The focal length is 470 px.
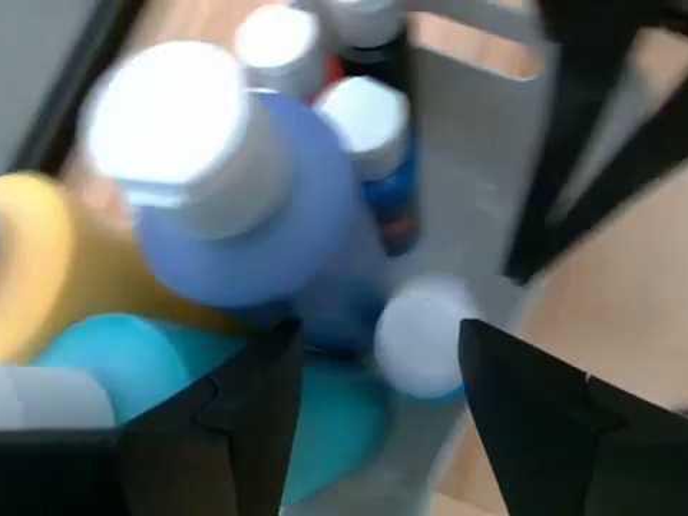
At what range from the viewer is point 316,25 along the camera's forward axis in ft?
0.499

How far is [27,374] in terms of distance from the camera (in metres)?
0.072

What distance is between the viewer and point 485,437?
9.2 cm

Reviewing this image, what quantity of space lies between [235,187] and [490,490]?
0.181 m

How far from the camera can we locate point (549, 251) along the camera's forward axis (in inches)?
4.84

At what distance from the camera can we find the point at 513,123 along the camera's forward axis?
23.8 centimetres

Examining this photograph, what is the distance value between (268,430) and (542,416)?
0.141 feet

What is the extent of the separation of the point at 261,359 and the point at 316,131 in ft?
0.151

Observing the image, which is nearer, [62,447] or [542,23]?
[62,447]

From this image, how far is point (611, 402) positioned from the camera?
0.212 feet

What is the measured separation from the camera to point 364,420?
16.9 centimetres

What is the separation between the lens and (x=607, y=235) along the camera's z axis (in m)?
0.215

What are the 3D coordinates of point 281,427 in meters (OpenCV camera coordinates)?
(-0.011, 0.031, 0.084)

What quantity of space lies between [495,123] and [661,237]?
9.4 centimetres

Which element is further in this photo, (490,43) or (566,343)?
(490,43)

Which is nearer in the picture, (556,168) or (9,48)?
(556,168)

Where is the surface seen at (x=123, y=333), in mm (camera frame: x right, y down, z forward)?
(-42, 14, 87)

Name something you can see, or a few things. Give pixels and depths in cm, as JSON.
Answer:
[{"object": "blue bottle", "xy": [281, 215], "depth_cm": 8.6}, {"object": "teal bottle", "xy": [125, 364], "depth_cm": 8.4}, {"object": "yellow bottle", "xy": [16, 287], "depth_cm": 8.9}]
